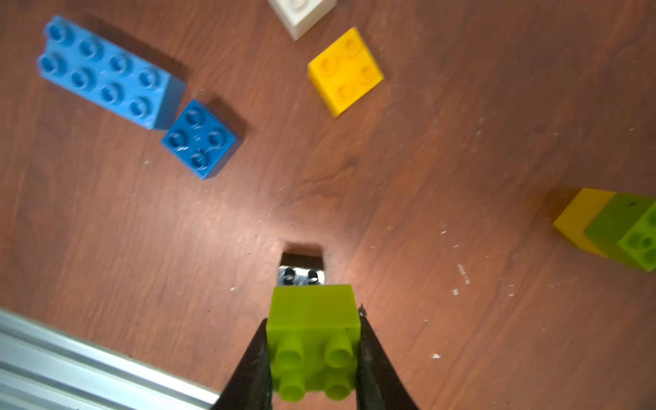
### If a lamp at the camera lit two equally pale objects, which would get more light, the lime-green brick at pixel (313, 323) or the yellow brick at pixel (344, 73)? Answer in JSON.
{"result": "the lime-green brick"}

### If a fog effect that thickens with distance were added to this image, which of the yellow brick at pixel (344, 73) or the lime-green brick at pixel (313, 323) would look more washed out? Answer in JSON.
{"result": "the yellow brick"}

